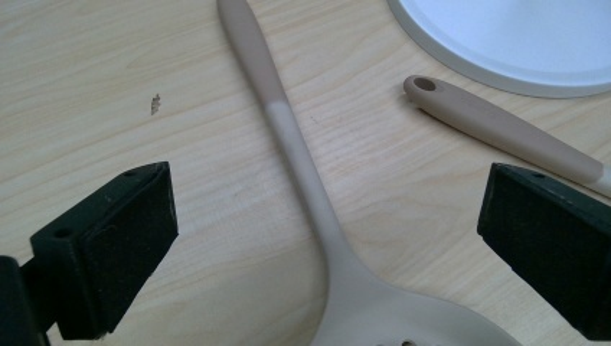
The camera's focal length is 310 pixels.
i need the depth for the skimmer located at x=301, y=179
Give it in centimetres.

16.6 cm.

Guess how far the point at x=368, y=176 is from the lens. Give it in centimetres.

18.4 cm.

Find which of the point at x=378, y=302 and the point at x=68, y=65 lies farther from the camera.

The point at x=68, y=65.

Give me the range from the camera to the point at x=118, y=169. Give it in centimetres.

18.5 cm.

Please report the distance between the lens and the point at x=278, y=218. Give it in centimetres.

17.4 cm.

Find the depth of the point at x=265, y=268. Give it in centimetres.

16.4 cm.

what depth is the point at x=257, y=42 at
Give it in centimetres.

20.3 cm.

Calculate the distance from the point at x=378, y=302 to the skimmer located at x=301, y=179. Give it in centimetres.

7.1 cm.

